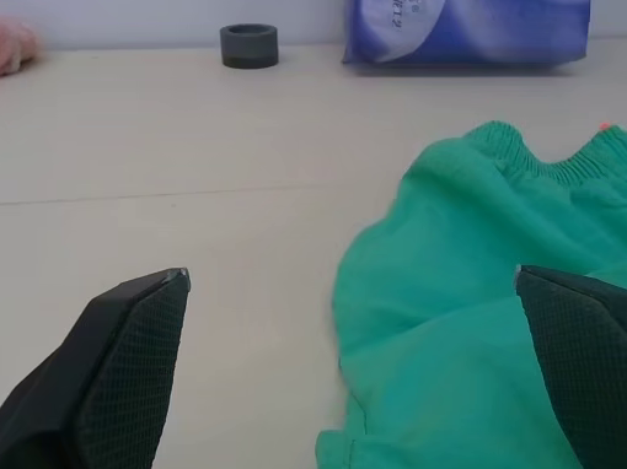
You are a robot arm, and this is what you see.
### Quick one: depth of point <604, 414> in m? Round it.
0.07 m

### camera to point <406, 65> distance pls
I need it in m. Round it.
0.51 m

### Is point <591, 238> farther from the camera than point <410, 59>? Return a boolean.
False

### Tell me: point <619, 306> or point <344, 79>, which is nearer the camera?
Point <619, 306>

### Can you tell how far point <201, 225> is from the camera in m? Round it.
0.26 m

